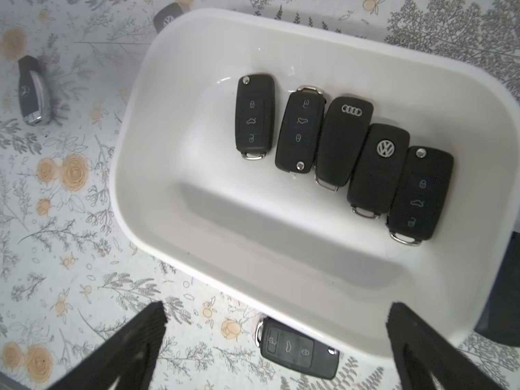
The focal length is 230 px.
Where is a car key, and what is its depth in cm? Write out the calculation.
Pixel: (305, 107)
Edges: (281, 125), (319, 133)
Span in the image = √((319 − 281)² + (133 − 125)²) = 39 px
True span ≈ 3.2 cm
Distance from the camera = focal length × true span ÷ span in the image = 230 × 3.2 ÷ 39 = 18.9 cm
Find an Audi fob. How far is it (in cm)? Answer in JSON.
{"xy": [417, 204], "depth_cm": 16.8}
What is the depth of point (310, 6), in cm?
21.1
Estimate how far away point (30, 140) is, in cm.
27.6
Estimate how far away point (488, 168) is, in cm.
13.6
